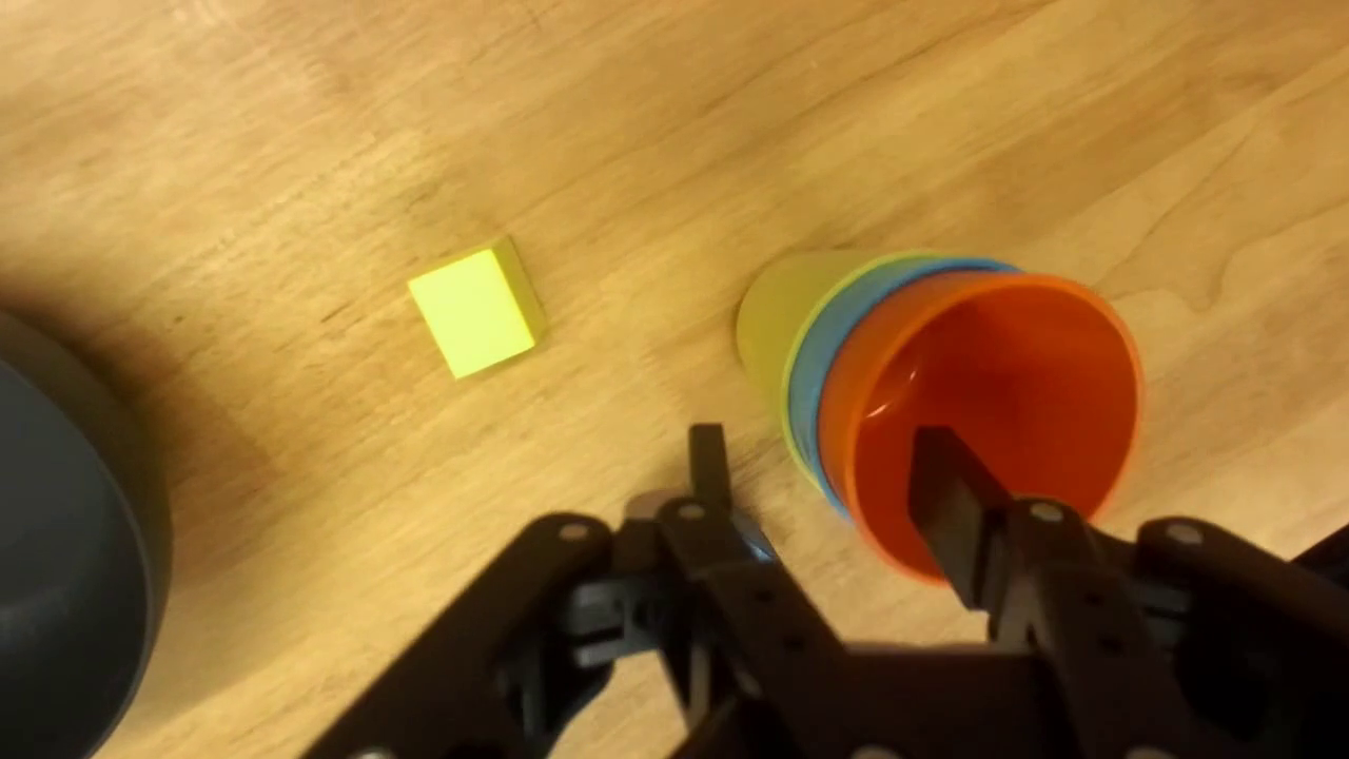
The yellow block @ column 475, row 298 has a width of 35 mm.
